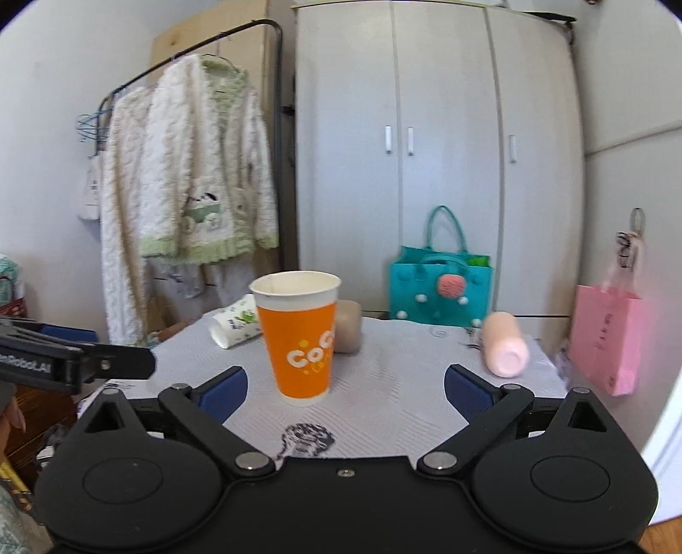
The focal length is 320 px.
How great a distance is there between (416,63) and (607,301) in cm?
96.2

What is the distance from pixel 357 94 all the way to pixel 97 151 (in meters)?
1.152

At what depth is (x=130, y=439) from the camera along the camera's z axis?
0.179ft

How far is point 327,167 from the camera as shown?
1.003 m

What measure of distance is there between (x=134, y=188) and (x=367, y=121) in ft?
2.604

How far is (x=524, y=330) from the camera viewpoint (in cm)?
105.9

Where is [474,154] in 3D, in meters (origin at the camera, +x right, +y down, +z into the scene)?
(0.426, -0.471, 0.910)

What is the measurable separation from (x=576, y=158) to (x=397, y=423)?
113.6cm

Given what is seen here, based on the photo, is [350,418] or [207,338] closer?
[350,418]

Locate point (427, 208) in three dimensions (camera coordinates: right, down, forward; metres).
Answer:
(0.270, -0.291, 0.990)

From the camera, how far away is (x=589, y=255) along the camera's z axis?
0.898 metres

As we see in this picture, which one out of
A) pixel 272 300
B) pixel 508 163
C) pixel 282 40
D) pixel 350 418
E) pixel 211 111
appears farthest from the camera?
pixel 282 40

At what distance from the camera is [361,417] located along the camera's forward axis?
0.314 m

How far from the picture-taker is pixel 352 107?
92.4 cm

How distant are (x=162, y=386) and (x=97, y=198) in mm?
1190

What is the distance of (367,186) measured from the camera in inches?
39.47

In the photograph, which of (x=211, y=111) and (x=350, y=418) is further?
(x=211, y=111)

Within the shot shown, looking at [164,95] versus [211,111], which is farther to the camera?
[211,111]

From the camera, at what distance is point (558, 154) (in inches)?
33.40

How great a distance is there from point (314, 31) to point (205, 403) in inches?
48.59

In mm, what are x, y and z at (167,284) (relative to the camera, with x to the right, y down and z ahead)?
(-891, -60, 1410)

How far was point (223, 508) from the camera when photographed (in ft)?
0.140

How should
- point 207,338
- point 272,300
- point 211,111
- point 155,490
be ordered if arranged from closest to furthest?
point 155,490, point 272,300, point 207,338, point 211,111
